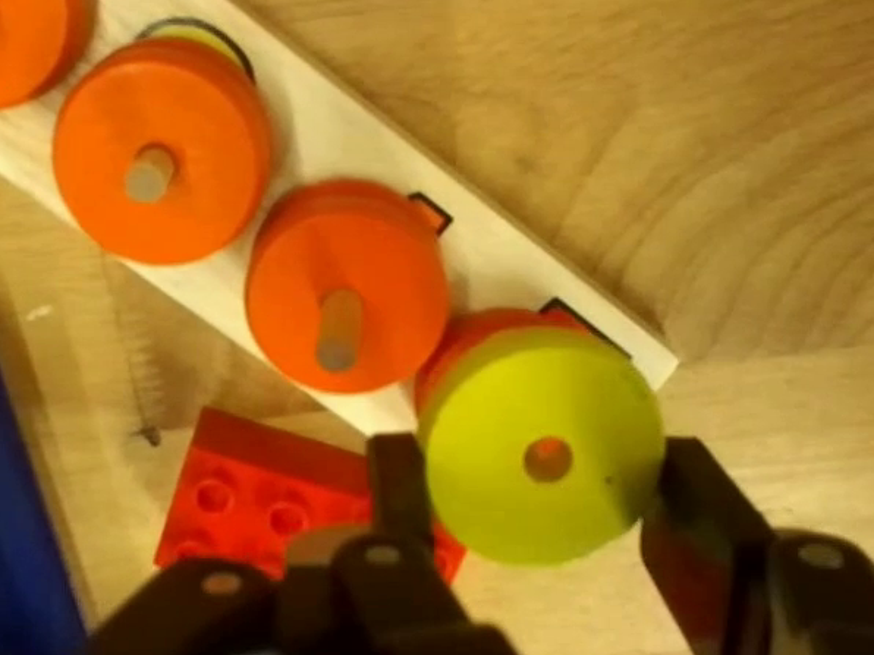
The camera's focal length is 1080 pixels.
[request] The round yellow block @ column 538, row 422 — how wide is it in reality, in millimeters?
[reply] 34 mm
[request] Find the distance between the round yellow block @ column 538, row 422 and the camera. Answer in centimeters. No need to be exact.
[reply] 15 cm
